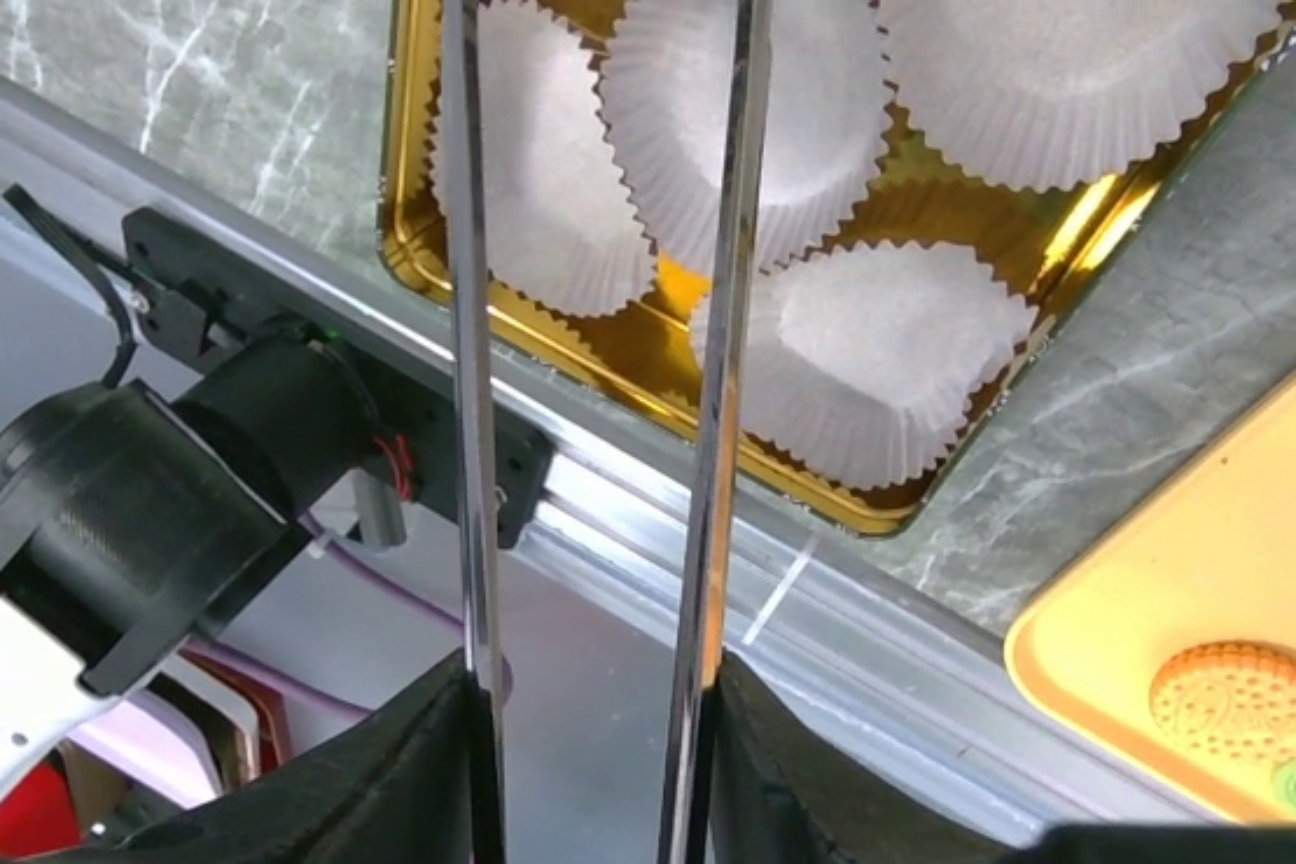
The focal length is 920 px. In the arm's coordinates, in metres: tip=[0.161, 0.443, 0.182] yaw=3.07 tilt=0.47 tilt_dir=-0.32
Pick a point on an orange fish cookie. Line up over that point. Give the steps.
Orange fish cookie: at (1224, 699)
Spot straight below the gripper: (864, 264)
Offset right in the picture ≈ 0.136 m
Offset up in the picture ≈ -0.116 m
Picture right, in the arm's axes = (cos(yaw), sin(yaw)) = (cos(3.07), sin(3.07)) = (-0.997, 0.072)
Picture up, in the arm's axes = (-sin(yaw), cos(yaw)) = (-0.072, -0.997)
Move = offset right · picture right + offset up · picture up = 0.136 · (-0.997, 0.072) + (-0.116) · (-0.072, -0.997) = (-0.127, 0.125) m
New position = tip + move = (0.161, 0.443) + (-0.127, 0.125) = (0.034, 0.568) m
Length of the move = √((-0.127)² + 0.125²) = 0.178 m
Lined up before the move (within 0.02 m)? 0.178 ≥ 0.02, so no
